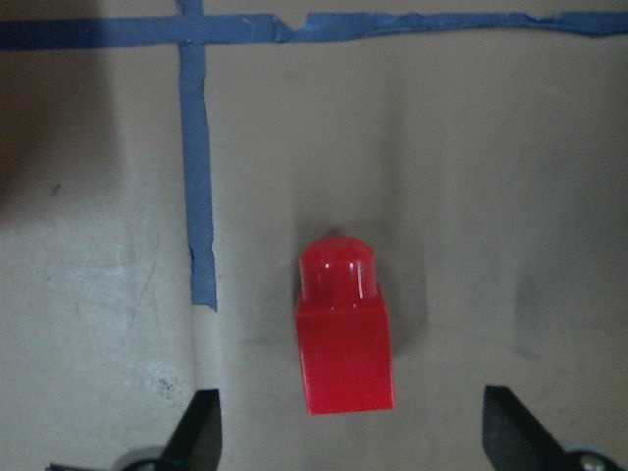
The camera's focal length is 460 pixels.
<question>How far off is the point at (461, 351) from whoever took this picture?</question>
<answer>186 mm</answer>
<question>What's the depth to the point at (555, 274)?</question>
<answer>179 mm</answer>
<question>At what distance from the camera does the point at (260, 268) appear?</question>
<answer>181 mm</answer>
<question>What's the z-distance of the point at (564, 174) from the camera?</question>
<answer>171 mm</answer>
